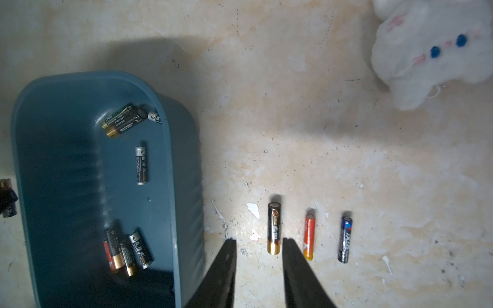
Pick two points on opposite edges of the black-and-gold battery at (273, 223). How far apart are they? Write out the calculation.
Real span ≈ 5.1 cm
Edges: (273, 254), (274, 202)
Apparent span = √((274 - 273)² + (254 - 202)²) = 52 px
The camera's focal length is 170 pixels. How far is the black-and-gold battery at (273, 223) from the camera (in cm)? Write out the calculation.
Distance from the camera = focal length × real span / apparent span = 170 × 5.1 / 52 = 16.7 cm
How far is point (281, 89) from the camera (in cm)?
17.7
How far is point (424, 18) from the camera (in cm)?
11.8
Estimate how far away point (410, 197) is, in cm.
16.5
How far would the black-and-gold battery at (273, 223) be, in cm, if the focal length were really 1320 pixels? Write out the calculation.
Distance from the camera = focal length × real span / apparent span = 1320 × 5.1 / 52 = 129.5 cm
